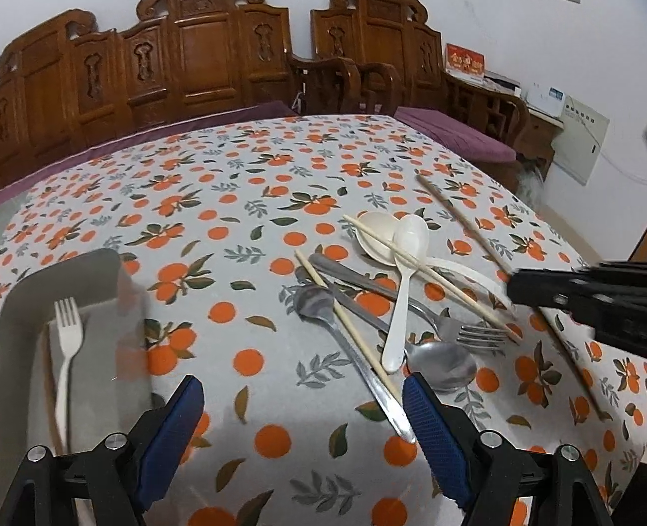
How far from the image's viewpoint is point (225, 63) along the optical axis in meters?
0.99

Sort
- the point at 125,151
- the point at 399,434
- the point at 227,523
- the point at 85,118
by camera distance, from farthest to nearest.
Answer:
the point at 85,118
the point at 125,151
the point at 399,434
the point at 227,523

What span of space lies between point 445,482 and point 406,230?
233 millimetres

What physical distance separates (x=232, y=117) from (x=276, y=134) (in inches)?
23.87

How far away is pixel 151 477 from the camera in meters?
0.06

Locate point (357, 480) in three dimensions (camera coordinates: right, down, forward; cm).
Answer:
(2.1, 12.0, 13.8)

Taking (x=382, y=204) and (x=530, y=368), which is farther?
(x=382, y=204)

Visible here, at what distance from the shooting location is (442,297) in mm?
251

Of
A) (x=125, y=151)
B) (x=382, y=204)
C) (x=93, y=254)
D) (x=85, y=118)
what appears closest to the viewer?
(x=93, y=254)

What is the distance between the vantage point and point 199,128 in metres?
0.92

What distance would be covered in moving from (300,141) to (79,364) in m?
0.46

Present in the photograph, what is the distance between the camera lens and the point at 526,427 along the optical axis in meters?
0.16

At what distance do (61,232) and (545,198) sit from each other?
208.2cm

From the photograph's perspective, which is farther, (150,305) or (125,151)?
(125,151)

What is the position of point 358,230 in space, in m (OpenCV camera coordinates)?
(0.032, -0.031, 0.283)

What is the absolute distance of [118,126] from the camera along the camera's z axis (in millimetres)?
924

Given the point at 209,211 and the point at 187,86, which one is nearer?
the point at 209,211

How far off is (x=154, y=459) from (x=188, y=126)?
1124 mm

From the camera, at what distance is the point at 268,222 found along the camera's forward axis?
0.31 m

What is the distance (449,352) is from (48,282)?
314 millimetres

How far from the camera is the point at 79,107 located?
812mm

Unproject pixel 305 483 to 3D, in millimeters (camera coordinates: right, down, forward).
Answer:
(-8, 120, 136)

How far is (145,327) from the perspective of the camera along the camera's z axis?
0.668ft
